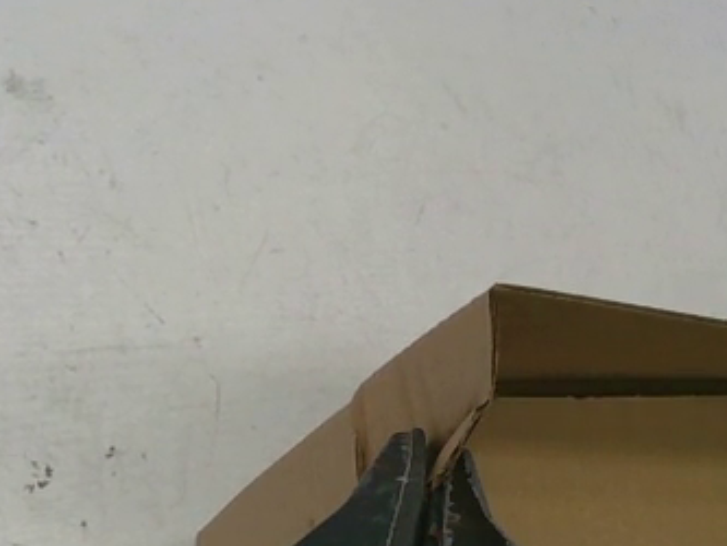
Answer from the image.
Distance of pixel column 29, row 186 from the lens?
roughly 36.9 cm
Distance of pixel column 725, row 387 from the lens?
roughly 21.4 cm
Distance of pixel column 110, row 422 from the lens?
roughly 33.3 cm
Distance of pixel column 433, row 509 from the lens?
roughly 10.7 cm
